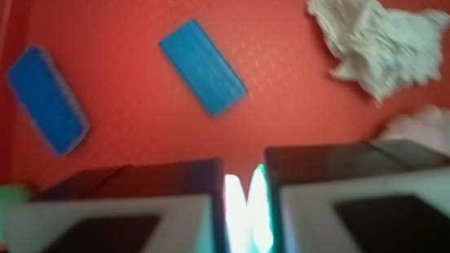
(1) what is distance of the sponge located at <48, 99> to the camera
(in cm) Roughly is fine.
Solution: around 17 cm
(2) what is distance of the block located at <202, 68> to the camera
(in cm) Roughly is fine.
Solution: around 18 cm
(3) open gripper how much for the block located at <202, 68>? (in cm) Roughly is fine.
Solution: around 3 cm
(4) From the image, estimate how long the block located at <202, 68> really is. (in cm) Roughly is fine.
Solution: around 6 cm
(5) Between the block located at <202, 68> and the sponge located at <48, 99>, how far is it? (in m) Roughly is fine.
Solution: around 0.10 m
